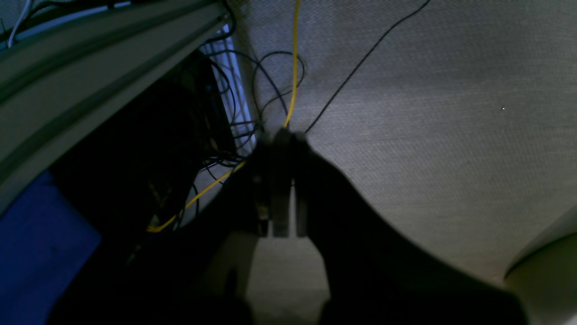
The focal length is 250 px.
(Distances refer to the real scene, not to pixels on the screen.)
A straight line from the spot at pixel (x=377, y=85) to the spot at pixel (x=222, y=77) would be 38.1 cm long.
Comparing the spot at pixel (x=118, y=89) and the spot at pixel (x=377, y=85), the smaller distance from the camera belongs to the spot at pixel (x=118, y=89).
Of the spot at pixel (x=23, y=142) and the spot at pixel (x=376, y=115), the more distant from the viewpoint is the spot at pixel (x=376, y=115).
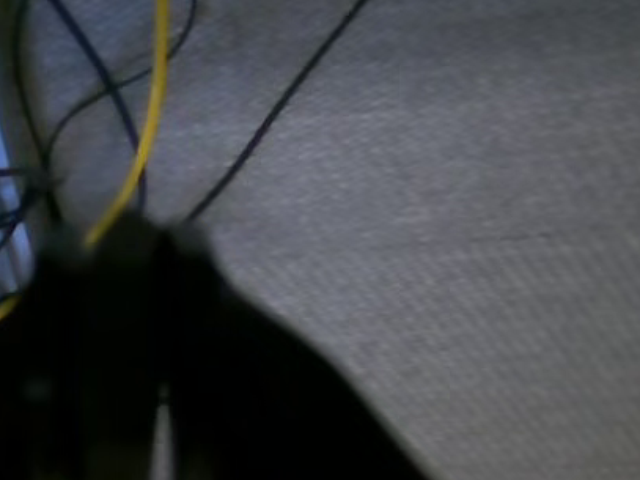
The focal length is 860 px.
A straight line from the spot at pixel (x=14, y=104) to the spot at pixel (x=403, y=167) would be 30.0 cm long.
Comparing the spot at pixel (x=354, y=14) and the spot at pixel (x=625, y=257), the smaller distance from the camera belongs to the spot at pixel (x=354, y=14).
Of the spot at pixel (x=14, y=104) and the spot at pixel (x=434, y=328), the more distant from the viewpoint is the spot at pixel (x=434, y=328).
